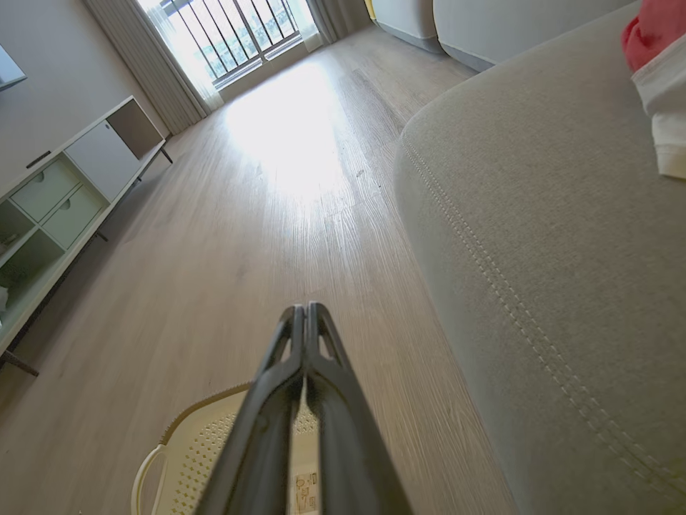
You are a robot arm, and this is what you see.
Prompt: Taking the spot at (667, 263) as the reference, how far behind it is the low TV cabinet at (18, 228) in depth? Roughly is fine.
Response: 41 in

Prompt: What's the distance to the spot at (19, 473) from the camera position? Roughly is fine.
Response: 31 in

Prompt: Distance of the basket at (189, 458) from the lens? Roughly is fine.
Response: 20 in

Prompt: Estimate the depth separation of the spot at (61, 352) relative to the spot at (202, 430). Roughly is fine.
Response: 25 in

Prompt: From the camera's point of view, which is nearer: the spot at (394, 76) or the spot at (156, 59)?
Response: The spot at (394, 76)

